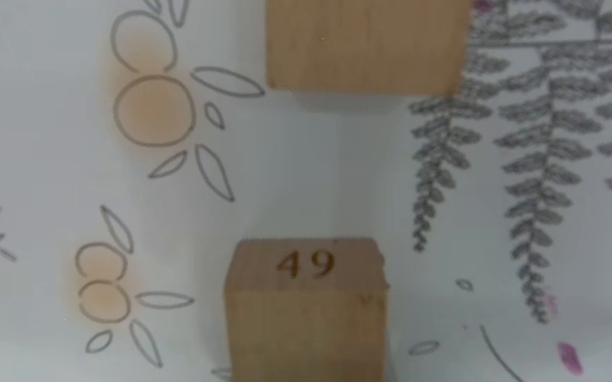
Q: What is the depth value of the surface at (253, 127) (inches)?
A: 3.0 inches
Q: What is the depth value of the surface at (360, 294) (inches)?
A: 2.8 inches
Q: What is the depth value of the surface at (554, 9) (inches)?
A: 2.7 inches
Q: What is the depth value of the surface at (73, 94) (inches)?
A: 2.9 inches
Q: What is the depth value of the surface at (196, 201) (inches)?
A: 3.2 inches
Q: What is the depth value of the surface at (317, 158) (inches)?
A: 3.0 inches
